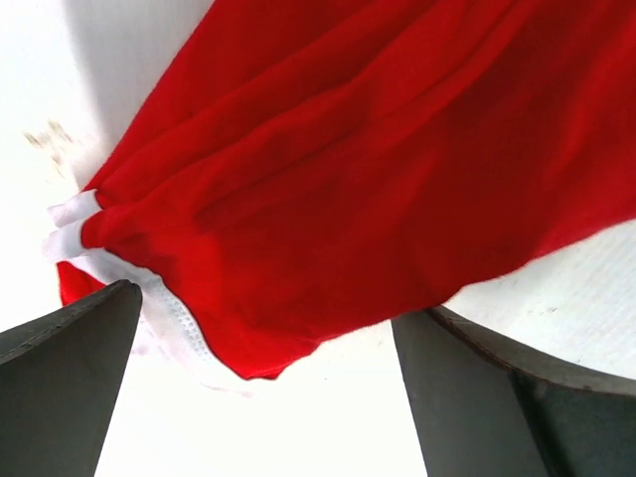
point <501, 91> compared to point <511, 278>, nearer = point <501, 91>
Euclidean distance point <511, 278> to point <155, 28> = 13.3 centimeters
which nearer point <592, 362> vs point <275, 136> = point <275, 136>
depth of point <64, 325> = 9.4 centimeters
